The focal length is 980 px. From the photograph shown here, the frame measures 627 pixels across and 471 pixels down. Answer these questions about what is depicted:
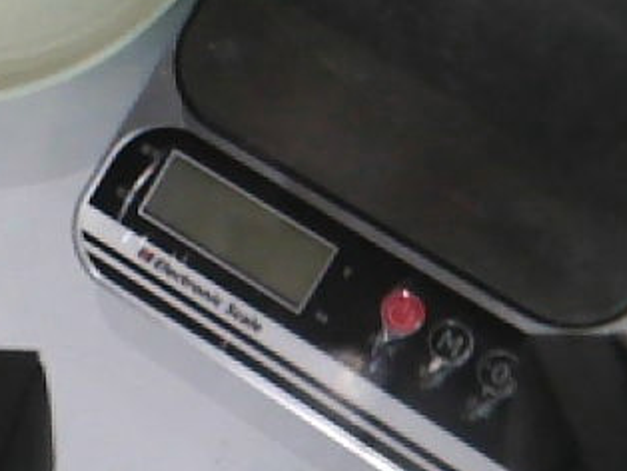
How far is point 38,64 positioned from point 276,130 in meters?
0.08

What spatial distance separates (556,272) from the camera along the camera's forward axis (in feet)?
0.81

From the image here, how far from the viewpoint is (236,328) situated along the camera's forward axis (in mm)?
272

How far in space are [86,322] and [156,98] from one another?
0.248 feet

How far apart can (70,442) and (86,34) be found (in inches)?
4.85

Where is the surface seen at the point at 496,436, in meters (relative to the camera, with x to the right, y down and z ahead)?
(0.047, 0.051, 0.263)

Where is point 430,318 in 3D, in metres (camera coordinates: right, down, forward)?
(0.031, 0.022, 0.264)

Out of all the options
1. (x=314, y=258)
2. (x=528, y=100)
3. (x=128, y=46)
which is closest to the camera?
(x=528, y=100)

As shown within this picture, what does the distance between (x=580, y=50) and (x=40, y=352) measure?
0.18 m

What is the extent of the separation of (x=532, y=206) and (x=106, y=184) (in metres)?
0.12

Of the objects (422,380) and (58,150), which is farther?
(58,150)

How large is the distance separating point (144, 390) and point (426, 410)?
0.287ft

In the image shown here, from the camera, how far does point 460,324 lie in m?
0.26

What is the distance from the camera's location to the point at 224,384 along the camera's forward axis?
0.974ft

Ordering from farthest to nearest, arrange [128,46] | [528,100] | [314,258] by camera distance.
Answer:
[128,46] → [314,258] → [528,100]

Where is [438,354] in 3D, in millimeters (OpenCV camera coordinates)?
(32, 31, 264)

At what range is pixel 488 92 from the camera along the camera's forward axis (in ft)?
0.81

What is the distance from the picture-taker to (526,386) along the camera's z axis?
0.392ft

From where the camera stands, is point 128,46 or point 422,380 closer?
point 422,380

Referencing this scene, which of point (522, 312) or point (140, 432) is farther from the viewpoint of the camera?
point (140, 432)

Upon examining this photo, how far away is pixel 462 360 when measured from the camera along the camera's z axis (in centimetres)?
26.3

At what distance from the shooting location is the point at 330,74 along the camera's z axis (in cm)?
25.3

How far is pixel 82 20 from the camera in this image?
287mm
